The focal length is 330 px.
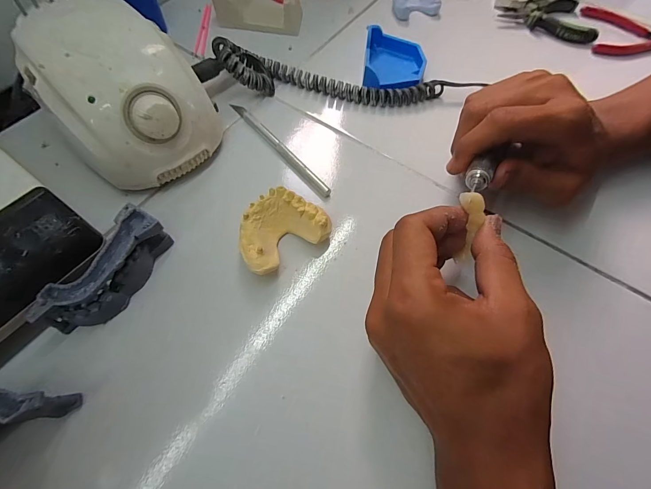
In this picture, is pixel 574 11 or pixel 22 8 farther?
pixel 574 11

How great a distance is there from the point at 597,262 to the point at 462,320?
7.35 inches

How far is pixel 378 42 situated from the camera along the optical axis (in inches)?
14.16

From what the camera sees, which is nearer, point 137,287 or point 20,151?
point 137,287

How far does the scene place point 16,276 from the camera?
0.184m

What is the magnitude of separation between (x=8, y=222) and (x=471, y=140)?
0.930 ft

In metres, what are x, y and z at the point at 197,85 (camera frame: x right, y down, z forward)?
(-0.101, -0.125, 0.260)

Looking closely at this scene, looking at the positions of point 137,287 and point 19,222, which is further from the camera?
point 137,287

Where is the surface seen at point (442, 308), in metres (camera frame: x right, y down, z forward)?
(0.056, 0.030, 0.157)

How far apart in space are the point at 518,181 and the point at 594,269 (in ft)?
0.339

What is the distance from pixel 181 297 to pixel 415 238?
1.080 feet

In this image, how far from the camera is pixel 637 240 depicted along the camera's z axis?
0.903ft

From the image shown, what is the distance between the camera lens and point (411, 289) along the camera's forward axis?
0.533 feet

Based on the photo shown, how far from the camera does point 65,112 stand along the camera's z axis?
224 mm

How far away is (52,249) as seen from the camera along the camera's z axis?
19.3cm

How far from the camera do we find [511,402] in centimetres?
14.8

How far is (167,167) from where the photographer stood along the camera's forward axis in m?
0.254

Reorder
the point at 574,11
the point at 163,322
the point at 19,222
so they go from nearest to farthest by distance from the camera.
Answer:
1. the point at 19,222
2. the point at 163,322
3. the point at 574,11

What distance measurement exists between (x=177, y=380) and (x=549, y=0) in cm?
62.3

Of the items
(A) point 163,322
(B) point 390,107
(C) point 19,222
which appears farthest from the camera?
(A) point 163,322

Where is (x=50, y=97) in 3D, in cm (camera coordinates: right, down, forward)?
(-18.5, -9.9, 22.2)

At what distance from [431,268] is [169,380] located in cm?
30.0

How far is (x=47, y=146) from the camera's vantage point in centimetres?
28.1
